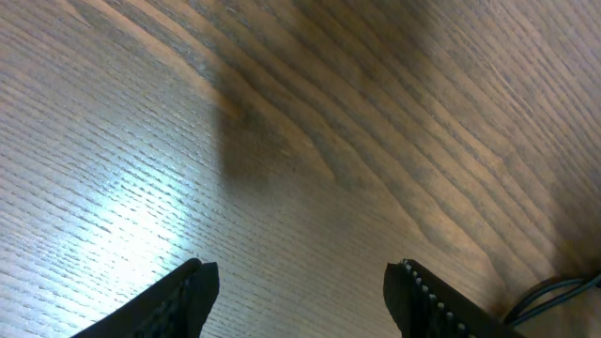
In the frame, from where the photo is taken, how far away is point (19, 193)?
0.450ft

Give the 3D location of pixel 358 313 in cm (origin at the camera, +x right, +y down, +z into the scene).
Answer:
(3.6, 9.2, 19.5)

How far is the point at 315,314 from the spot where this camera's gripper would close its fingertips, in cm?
10.8

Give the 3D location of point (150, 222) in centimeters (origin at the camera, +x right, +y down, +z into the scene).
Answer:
(-7.7, 2.7, 15.3)

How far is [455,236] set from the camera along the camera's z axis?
199 millimetres

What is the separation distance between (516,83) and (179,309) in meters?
0.215

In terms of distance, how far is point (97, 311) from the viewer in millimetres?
156

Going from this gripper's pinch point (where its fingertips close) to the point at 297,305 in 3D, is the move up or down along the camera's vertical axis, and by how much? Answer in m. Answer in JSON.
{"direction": "down", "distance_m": 0.048}

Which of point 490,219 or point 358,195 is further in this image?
point 490,219

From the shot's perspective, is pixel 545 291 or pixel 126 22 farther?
pixel 545 291

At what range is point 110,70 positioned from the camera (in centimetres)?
13.5

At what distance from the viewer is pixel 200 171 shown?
0.153m

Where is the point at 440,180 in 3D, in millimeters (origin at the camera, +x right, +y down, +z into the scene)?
(85, 7, 188)

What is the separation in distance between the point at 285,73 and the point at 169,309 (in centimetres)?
11.7

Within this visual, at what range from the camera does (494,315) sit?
8.81 inches

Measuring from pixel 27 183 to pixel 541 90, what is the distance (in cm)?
28.7

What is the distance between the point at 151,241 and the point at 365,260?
0.122 metres

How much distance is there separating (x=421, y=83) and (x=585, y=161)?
0.475 feet

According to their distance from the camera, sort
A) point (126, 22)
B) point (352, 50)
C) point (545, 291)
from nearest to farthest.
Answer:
point (126, 22), point (352, 50), point (545, 291)

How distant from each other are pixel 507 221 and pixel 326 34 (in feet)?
0.569

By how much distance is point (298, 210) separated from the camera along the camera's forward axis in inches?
6.69

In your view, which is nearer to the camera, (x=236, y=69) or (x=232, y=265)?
(x=236, y=69)

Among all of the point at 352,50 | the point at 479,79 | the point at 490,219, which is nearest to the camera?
the point at 352,50

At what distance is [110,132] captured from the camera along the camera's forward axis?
5.53 inches

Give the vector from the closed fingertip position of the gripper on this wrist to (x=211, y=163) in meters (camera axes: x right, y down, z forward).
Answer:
(-0.045, -0.037, 0.058)

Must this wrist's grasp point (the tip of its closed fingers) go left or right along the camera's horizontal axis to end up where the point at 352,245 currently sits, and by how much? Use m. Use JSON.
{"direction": "right", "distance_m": 0.031}

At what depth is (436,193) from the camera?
7.43 inches
